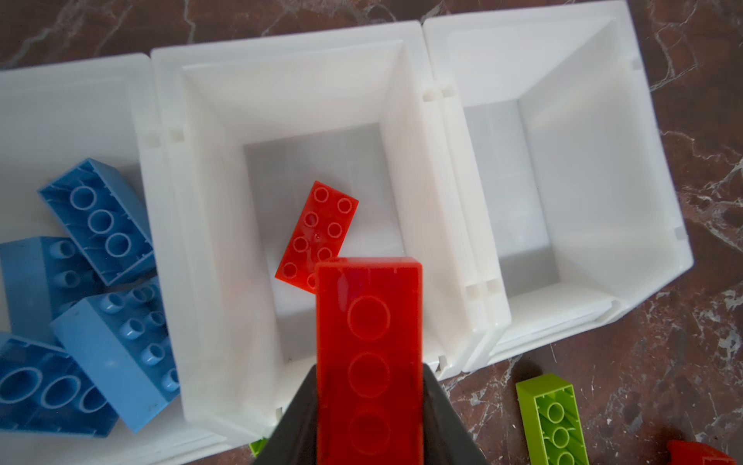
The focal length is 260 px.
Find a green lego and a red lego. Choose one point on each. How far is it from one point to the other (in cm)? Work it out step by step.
Green lego: at (553, 430), depth ≈ 18.1 cm
Red lego: at (370, 291), depth ≈ 7.3 cm
Gap across the image ≈ 17.1 cm
Depth gap = 18.1 − 7.3 = 10.8 cm
Straight-line distance = √(gap across the image² + depth gap²) = √(17.1² + 10.8²) = 20.2 cm
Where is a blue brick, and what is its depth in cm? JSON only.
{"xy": [91, 199], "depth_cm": 15.3}
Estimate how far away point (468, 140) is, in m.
0.123
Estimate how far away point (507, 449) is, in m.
0.197
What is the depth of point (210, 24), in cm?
18.9
